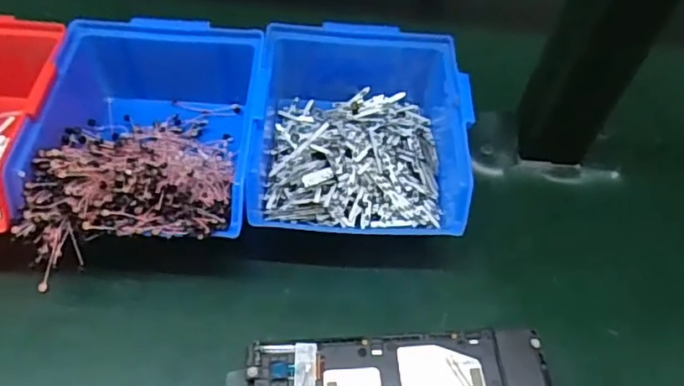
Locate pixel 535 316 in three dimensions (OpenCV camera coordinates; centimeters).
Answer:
(11.3, 7.2, 33.7)

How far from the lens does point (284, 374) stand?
0.281m

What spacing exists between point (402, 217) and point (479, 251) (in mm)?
58

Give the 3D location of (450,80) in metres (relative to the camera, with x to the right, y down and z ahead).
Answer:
(0.067, -0.069, 0.357)

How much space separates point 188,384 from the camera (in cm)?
30.1

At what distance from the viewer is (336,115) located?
39.5 cm

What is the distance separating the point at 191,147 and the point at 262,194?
0.062 m

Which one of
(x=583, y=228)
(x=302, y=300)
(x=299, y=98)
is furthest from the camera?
(x=299, y=98)

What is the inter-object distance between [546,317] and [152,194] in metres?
0.235

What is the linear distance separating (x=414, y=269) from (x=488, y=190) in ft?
0.265

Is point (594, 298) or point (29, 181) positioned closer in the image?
point (29, 181)

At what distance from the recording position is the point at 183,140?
375mm

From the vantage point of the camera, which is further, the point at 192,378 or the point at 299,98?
the point at 299,98

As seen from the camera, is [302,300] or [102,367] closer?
[102,367]

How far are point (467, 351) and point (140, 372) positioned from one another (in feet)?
0.556

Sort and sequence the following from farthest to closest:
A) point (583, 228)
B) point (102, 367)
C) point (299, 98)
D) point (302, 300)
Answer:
point (299, 98), point (583, 228), point (302, 300), point (102, 367)

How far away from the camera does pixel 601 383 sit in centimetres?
31.7

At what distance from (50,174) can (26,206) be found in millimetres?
22

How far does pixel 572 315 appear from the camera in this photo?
33.8 centimetres

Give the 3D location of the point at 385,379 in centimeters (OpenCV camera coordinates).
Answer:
(2.1, 9.2, 28.4)

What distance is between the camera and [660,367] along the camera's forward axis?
32.0cm

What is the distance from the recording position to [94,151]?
327 millimetres

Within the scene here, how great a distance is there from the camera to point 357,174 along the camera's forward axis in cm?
35.3
